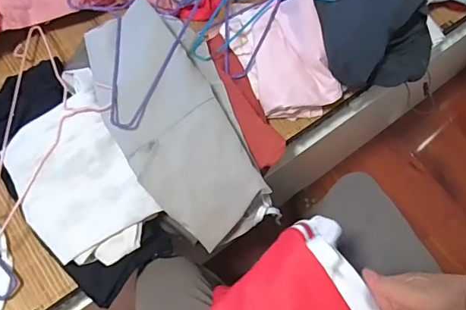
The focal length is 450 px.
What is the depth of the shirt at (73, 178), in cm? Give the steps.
Edges: (68, 71), (109, 265)
Physical size ~ 28.0 cm
Size in the image = sqrt((109 - 68)**2 + (265 - 71)**2) = 198 px
Depth = focal length * physical size / size in the image = 450 * 28.0 / 198 = 63.6 cm
